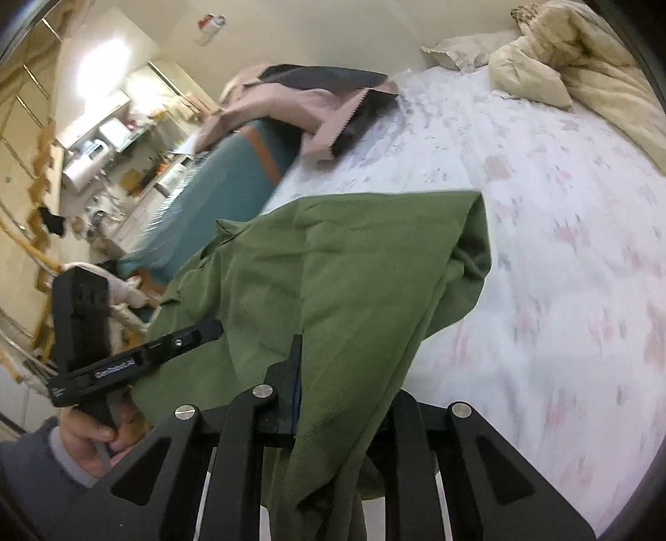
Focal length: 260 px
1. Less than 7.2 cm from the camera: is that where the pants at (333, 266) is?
no
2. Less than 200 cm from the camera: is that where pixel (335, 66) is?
yes
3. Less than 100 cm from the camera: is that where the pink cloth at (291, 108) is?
yes
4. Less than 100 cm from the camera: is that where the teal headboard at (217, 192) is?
yes
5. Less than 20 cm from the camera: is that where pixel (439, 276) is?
yes
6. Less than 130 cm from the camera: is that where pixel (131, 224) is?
no
